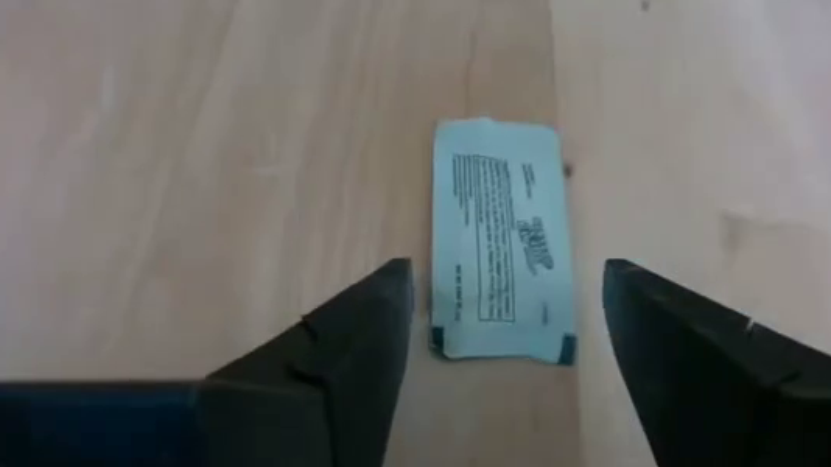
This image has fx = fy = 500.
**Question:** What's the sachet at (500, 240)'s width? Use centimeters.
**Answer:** Best guess: 3.3 centimeters.

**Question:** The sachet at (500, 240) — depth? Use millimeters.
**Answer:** 117 millimeters or so.

